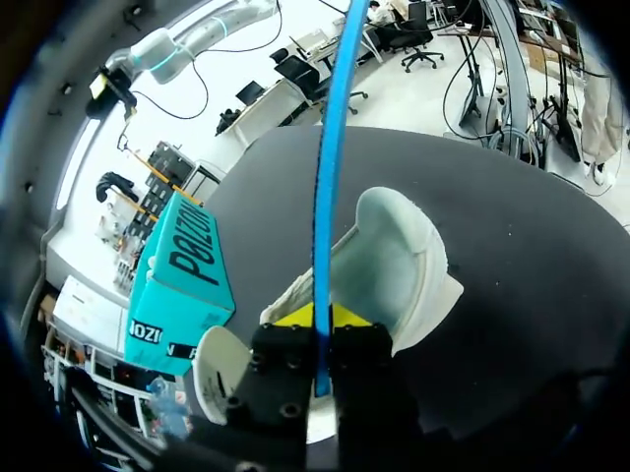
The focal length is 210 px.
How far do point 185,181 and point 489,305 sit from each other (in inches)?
109.86

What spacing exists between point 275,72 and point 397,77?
5.766ft

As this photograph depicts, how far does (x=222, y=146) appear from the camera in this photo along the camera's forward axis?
8.394ft

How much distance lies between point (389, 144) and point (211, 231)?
18.54 inches

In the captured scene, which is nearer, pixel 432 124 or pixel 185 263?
pixel 185 263

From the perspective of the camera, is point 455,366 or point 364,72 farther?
point 364,72

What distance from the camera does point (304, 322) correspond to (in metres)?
0.09

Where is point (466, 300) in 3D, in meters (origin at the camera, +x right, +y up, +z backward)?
(0.131, -0.061, -0.143)

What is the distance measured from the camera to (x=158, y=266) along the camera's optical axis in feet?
0.79

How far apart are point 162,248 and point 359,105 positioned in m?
2.42

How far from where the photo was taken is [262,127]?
2.81 meters

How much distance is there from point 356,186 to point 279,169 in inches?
10.27

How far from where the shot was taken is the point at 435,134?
1.20m

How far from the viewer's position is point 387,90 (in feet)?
6.22

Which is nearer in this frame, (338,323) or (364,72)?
(338,323)

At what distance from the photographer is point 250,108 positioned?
6.921ft

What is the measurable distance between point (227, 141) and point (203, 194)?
0.88 meters

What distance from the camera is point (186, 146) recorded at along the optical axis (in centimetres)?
225.8

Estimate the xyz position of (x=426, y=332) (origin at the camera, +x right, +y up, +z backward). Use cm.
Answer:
(9.3, -8.8, -14.7)

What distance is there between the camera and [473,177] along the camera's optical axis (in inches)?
7.47

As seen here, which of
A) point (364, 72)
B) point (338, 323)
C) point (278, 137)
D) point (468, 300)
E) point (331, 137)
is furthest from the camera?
point (364, 72)

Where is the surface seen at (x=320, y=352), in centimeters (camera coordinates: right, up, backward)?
(0.1, -5.8, -8.8)

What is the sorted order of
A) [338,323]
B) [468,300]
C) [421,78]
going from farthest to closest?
[421,78], [468,300], [338,323]
